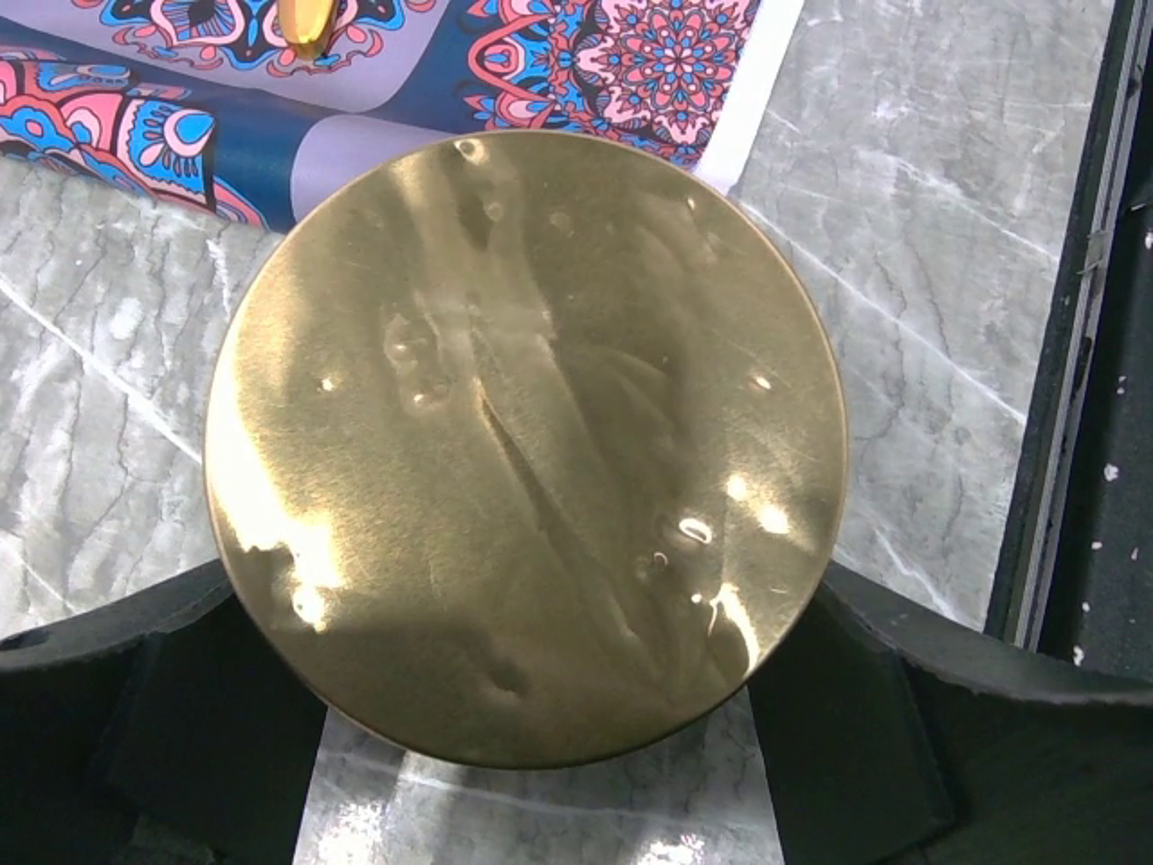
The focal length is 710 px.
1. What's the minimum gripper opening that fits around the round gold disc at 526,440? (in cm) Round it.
8 centimetres
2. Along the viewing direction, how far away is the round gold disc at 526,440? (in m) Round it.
0.09 metres
